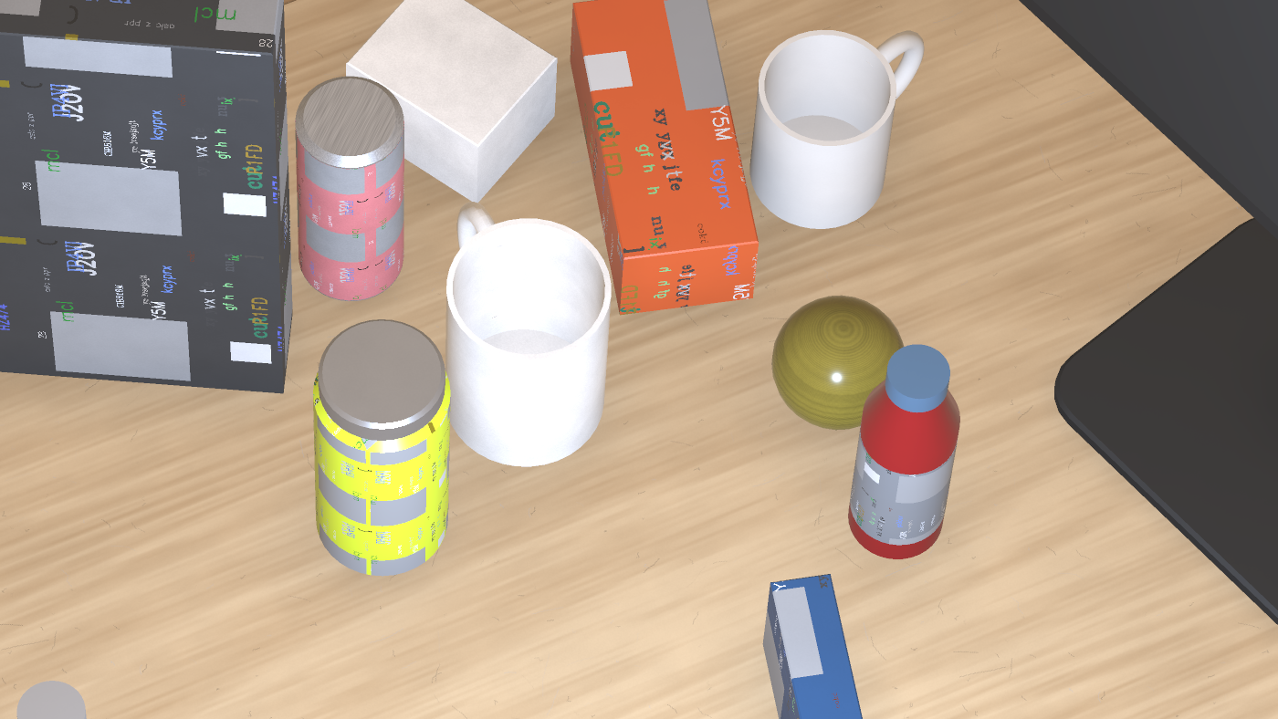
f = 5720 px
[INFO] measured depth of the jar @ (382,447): 2.7 meters.
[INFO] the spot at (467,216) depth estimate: 2.8 meters.
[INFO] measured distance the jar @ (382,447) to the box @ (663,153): 0.3 meters.
